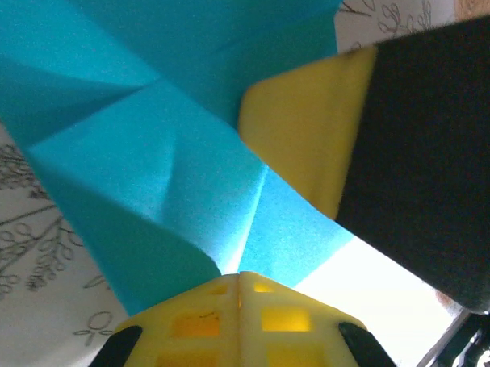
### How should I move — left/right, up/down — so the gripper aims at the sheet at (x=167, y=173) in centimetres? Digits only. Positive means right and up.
[-2.0, 3.5]

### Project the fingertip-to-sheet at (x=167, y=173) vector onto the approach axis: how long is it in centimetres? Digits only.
0.6

